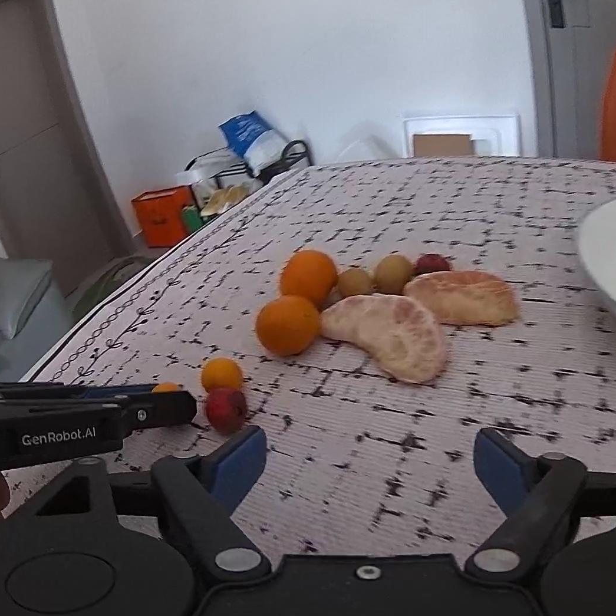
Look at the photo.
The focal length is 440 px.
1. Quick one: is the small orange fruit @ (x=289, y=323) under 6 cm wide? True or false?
true
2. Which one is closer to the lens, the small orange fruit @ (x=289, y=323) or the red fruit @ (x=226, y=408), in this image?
the red fruit
